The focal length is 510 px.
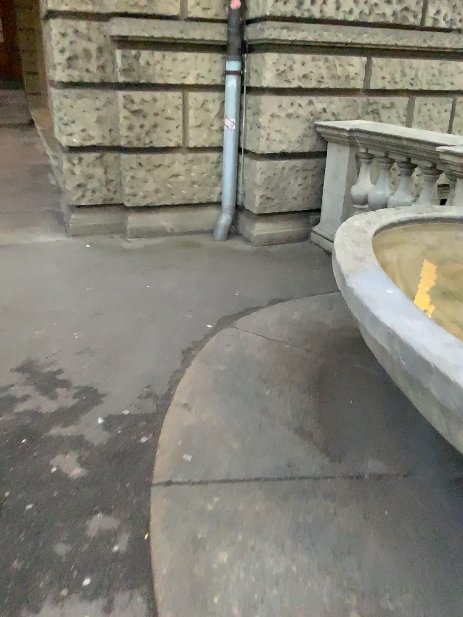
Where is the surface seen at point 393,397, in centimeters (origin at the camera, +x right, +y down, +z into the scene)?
(79, 46, 247)

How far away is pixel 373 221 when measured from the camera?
2535 millimetres

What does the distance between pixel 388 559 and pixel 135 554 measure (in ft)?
2.67

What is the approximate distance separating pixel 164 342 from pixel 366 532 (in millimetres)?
1554

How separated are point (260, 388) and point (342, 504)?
0.77 meters

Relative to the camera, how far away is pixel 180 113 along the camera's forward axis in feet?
14.7

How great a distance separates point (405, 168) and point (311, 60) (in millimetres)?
1293

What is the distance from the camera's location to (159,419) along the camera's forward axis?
2.28 metres

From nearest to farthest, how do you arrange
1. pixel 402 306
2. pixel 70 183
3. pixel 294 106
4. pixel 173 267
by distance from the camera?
pixel 402 306, pixel 173 267, pixel 294 106, pixel 70 183

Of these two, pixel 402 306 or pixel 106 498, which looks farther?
pixel 106 498

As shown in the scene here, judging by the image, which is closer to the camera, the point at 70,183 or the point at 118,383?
the point at 118,383

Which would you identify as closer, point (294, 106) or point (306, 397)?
point (306, 397)

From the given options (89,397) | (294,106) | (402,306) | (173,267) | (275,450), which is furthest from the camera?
(294,106)

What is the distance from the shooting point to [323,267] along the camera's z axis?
13.7ft

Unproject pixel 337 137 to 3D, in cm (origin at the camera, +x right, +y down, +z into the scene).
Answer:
(88, -135, 420)

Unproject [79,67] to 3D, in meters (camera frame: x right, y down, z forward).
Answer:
(-1.24, -1.93, 4.20)

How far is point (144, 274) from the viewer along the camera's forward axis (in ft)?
12.7

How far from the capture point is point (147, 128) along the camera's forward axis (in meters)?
4.45

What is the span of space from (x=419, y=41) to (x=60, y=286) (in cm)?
366

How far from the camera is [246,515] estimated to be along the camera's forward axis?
1795mm

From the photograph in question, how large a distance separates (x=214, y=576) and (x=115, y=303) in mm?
2123

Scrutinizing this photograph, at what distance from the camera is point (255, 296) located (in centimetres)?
355

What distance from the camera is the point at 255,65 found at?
4.20 m
